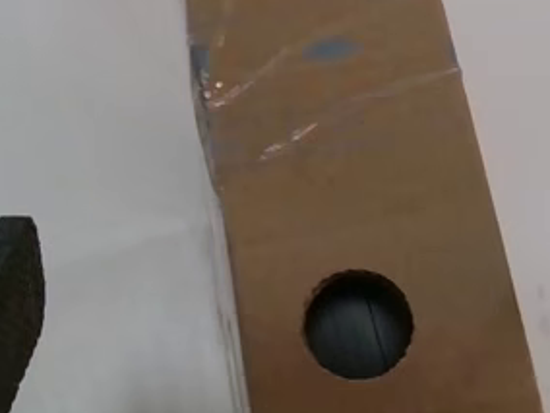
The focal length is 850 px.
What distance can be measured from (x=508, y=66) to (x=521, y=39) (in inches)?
0.70

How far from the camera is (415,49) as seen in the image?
0.537 ft

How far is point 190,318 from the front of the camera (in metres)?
0.394

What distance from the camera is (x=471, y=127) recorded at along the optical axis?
6.28 inches

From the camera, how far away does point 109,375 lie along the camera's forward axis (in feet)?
1.268

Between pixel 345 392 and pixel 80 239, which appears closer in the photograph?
pixel 345 392

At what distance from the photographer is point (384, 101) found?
0.160m

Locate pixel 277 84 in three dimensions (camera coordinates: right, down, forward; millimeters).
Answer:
(0, -23, 161)

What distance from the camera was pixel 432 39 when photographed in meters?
0.164

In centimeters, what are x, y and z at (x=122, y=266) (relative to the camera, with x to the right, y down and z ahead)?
(-7.2, 2.8, 40.1)

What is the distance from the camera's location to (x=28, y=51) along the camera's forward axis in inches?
17.04

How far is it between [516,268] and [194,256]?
0.154m

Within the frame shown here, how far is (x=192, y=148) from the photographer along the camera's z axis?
41.9 cm

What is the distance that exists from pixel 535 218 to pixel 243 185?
292mm

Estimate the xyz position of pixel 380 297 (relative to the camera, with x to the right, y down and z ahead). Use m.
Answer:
(0.019, 0.016, 0.153)

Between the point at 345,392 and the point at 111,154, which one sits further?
the point at 111,154

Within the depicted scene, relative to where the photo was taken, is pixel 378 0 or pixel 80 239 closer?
pixel 378 0

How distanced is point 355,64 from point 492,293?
0.164ft

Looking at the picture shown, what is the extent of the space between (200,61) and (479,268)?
0.065 metres

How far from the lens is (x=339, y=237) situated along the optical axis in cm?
15.2
